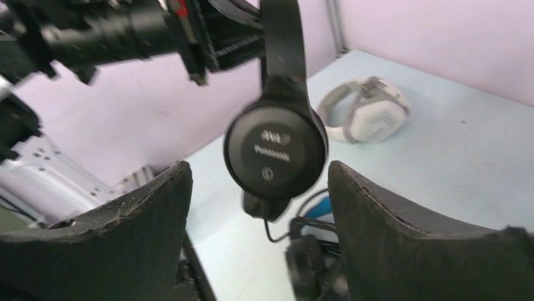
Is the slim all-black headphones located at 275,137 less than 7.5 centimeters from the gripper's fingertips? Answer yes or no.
Yes
